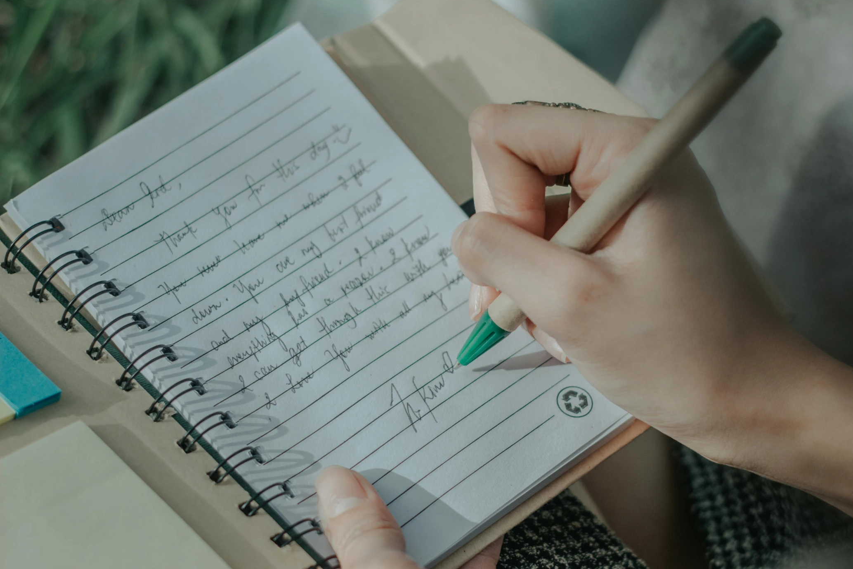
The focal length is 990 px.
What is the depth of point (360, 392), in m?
0.272
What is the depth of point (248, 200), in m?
0.292
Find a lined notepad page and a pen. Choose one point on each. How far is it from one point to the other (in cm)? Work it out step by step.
Lined notepad page: at (312, 297), depth ~ 28.2 cm
Pen: at (638, 169), depth ~ 23.6 cm
Offset across the image ~ 9.1 cm
Depth offset = 28.2 - 23.6 = 4.6 cm
Total distance = sqrt(offset across the image**2 + depth offset**2) = sqrt(9.1**2 + 4.6**2) = 10.2 cm
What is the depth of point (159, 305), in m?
0.275
